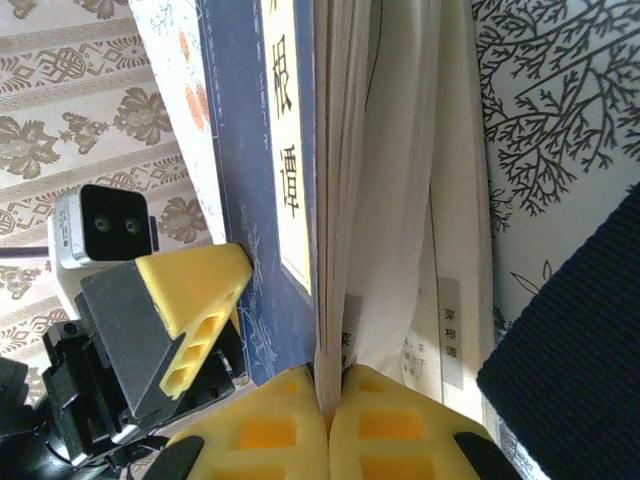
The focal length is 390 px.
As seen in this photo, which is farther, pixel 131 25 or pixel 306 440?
pixel 131 25

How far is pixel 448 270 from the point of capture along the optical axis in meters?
0.099

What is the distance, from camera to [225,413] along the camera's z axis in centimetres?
7.0

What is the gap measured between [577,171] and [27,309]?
0.588m

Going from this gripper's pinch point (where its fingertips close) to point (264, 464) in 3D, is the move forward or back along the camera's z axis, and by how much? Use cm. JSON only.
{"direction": "back", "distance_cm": 3.5}

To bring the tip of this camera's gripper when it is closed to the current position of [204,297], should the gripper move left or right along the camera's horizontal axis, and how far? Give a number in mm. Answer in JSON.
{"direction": "left", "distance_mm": 44}

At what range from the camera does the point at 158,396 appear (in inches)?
5.64

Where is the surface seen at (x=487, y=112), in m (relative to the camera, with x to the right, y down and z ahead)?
(0.032, -0.025, 0.076)

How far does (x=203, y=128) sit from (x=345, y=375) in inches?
10.38

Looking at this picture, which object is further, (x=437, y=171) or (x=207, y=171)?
(x=207, y=171)

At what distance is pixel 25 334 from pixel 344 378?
0.558 meters

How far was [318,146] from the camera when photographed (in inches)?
2.58

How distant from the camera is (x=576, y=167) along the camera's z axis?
0.065 metres

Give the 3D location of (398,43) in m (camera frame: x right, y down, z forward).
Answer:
(0.014, -0.036, 0.071)

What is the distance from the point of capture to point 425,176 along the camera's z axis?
83mm

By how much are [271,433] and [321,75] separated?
2.45 inches

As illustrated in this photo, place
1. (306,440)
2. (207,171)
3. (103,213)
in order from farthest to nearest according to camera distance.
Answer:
(207,171)
(103,213)
(306,440)

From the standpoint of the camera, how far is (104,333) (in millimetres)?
146

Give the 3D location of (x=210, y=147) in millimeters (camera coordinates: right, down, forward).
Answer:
(-88, -72, 303)

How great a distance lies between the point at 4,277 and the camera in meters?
0.455

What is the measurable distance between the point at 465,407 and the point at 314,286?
6.9 centimetres

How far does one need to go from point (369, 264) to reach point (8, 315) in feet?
1.828

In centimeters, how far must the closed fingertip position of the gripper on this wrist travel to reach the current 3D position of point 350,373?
1.1

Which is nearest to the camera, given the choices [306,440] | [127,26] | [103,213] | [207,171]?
[306,440]

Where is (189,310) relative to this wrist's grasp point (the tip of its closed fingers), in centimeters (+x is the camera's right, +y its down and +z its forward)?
(-4.8, -1.1, 4.4)

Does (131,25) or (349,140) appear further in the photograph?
(131,25)

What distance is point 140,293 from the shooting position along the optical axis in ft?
0.458
